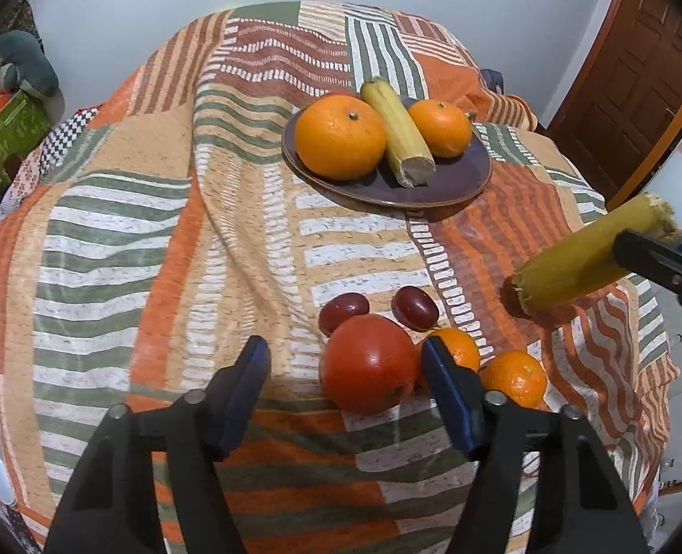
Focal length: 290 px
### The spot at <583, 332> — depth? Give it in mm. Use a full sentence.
Looking through the camera, the spot at <583, 332> is about 151mm away.

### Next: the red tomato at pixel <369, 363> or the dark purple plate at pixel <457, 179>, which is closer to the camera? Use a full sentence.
Checking the red tomato at pixel <369, 363> against the dark purple plate at pixel <457, 179>, the one with less depth is the red tomato.

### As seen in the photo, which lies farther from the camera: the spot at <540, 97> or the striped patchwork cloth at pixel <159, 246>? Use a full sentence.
Comparing how far the spot at <540, 97> and the striped patchwork cloth at pixel <159, 246> are from the camera, the farther is the spot at <540, 97>.

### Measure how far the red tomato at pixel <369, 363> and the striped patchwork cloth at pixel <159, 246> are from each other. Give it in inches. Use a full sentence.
As the crow flies, the red tomato at pixel <369, 363> to the striped patchwork cloth at pixel <159, 246> is 6.1in.

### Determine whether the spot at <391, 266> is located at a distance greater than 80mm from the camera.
Yes

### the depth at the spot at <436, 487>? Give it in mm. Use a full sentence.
The distance between the lens and the spot at <436, 487> is 98mm.

